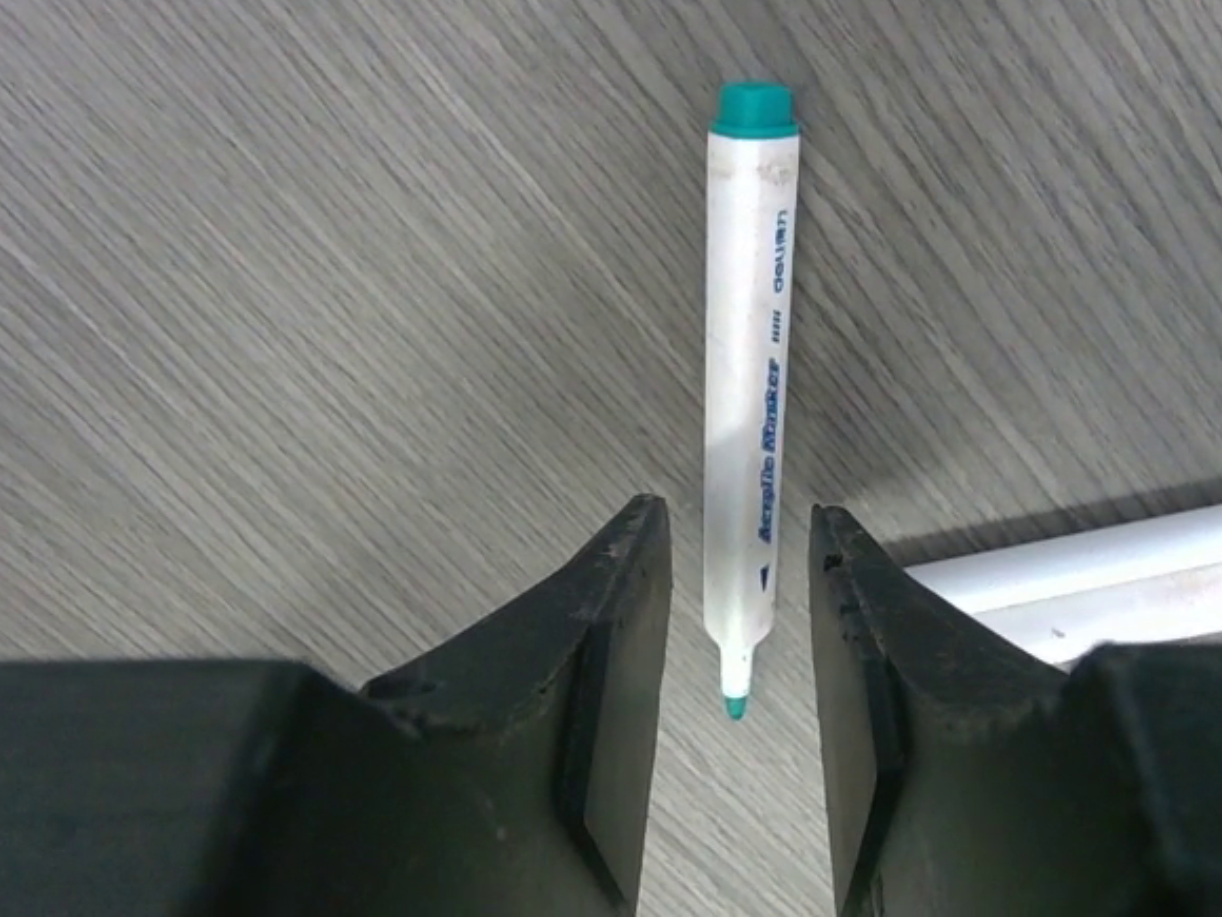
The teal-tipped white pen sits thirteen centimetres from the camera.
